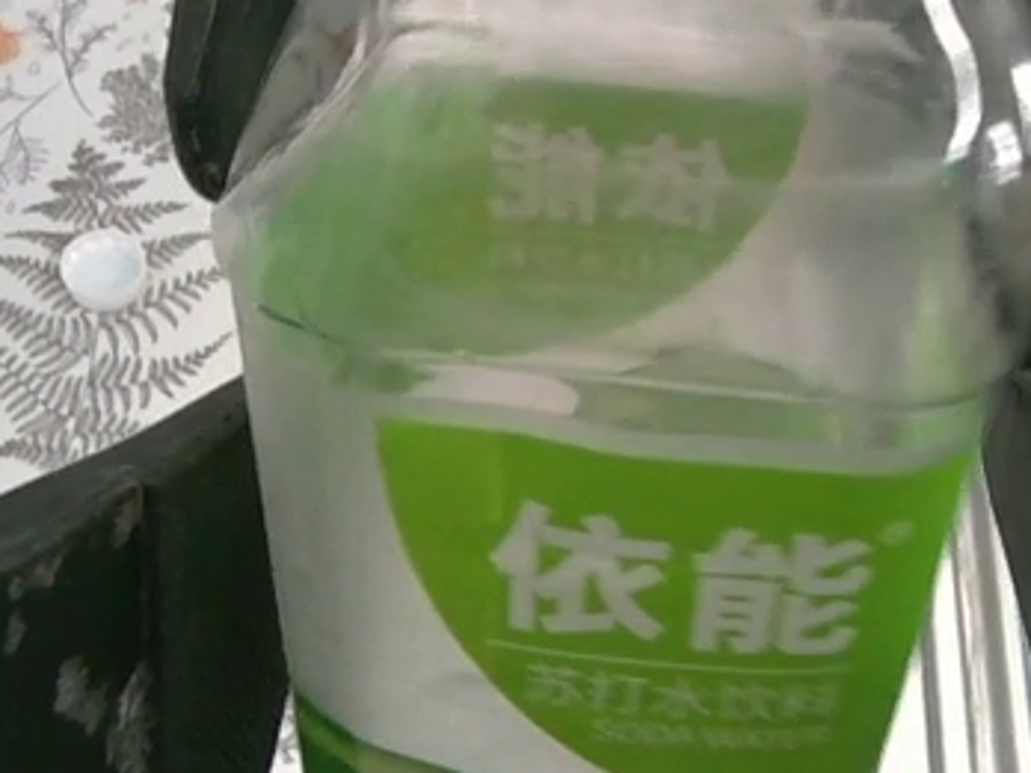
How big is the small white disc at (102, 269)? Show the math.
Real size ≈ 3.2 cm
Endpoints: (60, 269), (146, 269)
Size in pixels = 146 - 60 = 86 px
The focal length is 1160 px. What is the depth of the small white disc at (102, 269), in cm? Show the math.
Depth = focal length · real size / size in pixels = 1160 · 3.2 / 86 = 43.2 cm
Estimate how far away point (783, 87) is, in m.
0.074
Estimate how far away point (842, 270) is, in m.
0.074
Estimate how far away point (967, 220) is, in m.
0.077
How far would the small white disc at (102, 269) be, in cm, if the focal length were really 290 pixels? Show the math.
Depth = focal length · real size / size in pixels = 290 · 3.2 / 86 = 10.8 cm
